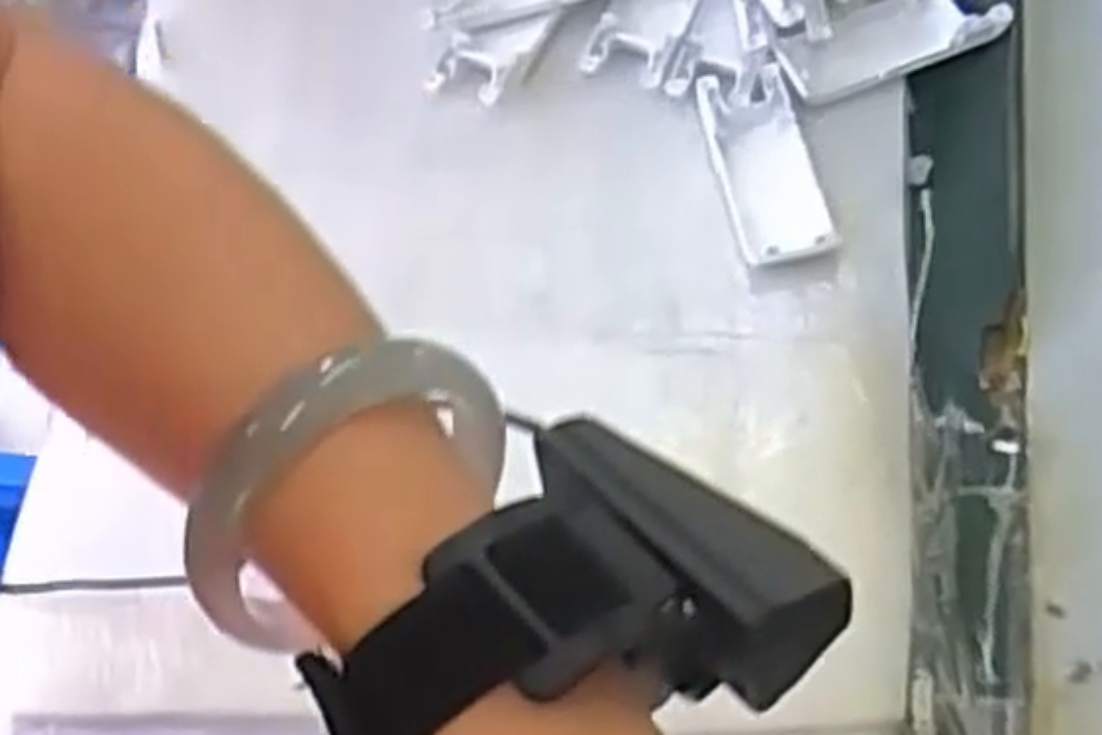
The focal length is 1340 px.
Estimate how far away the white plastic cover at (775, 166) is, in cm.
59.5
